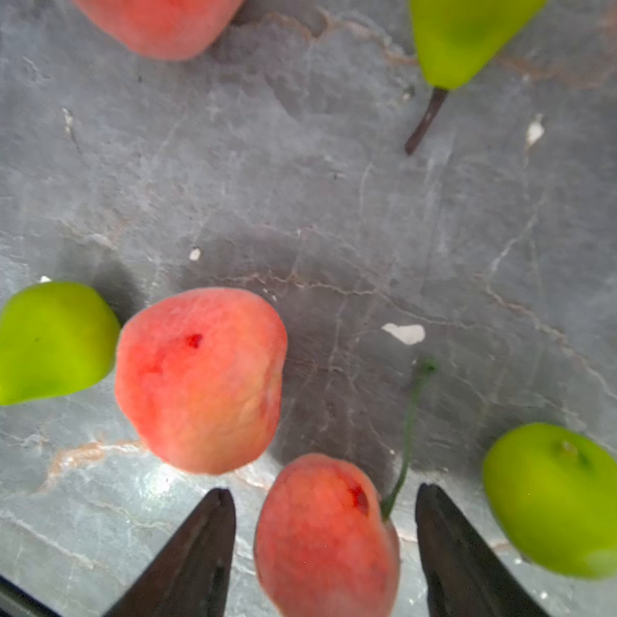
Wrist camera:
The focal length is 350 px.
Input: If someone wants the gripper to back off from the pear at column 562, row 499, which way, left or right, should they move it in the camera's view?
Output: left
Input: Shove the pear at column 562, row 499 away from the peach at column 322, row 539: does it go right or left in this picture?
Output: right
